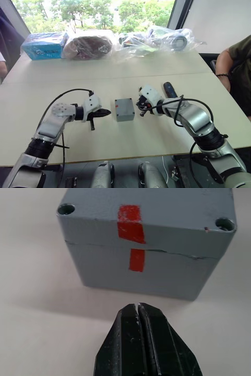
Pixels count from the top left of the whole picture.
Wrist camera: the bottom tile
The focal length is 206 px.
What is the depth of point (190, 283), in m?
0.114
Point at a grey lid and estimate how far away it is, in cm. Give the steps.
Pixel: (159, 200)
Endpoints: (72, 212), (234, 212)
Span in the image = 234 − 72 = 162 px
Actual span ≈ 7.1 cm
Depth = focal length × actual span / span in the image = 206 × 7.1 / 162 = 9.0 cm
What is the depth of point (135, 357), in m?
0.062
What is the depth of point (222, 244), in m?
0.089
